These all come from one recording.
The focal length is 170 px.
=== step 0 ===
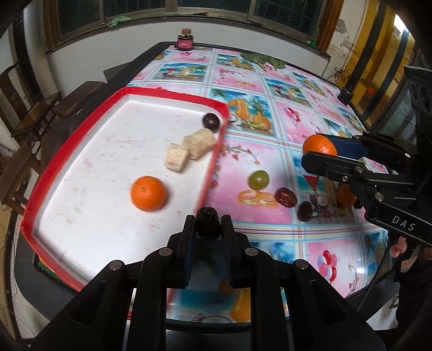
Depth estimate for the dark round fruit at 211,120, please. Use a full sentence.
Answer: Along the camera's viewing axis, the dark round fruit at 211,120 is 22.9 centimetres out.
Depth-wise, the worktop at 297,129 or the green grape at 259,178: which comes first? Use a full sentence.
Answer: Out of the worktop at 297,129 and the green grape at 259,178, closest to the camera is the green grape.
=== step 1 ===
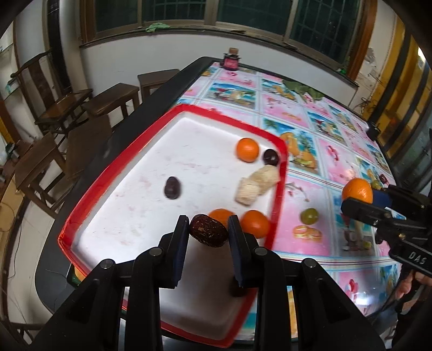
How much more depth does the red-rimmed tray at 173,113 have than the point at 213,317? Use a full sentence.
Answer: From the viewpoint, the red-rimmed tray at 173,113 is farther than the point at 213,317 by approximately 15.3 centimetres.
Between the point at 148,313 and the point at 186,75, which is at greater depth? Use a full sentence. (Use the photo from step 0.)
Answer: Ranking the point at 148,313 and the point at 186,75 by depth, the farther comes out as the point at 186,75.
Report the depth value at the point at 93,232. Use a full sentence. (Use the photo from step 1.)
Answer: From the lens, the point at 93,232 is about 15.6 centimetres away.
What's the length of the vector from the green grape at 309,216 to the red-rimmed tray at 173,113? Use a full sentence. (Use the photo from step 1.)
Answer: As the crow flies, the green grape at 309,216 to the red-rimmed tray at 173,113 is 27.4 centimetres.
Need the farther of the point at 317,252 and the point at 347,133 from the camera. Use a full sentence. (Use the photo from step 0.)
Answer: Between the point at 317,252 and the point at 347,133, the one lying at greater depth is the point at 347,133.
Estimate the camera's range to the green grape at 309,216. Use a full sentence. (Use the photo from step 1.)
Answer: The depth of the green grape at 309,216 is 19.1 centimetres.
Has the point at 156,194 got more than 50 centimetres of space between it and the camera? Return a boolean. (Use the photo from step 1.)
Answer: false
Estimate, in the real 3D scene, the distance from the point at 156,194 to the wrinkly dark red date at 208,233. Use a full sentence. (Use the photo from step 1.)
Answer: A straight line from the point at 156,194 to the wrinkly dark red date at 208,233 would be 11.0 centimetres long.
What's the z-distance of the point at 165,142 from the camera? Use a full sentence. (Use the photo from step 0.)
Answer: The picture puts the point at 165,142 at a depth of 22.2 centimetres.
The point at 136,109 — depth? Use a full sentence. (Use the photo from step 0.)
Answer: Seen from the camera, the point at 136,109 lies at a depth of 25.9 centimetres.
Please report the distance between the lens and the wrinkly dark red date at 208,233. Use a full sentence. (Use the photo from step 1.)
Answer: By my estimate, the wrinkly dark red date at 208,233 is 11.1 centimetres from the camera.
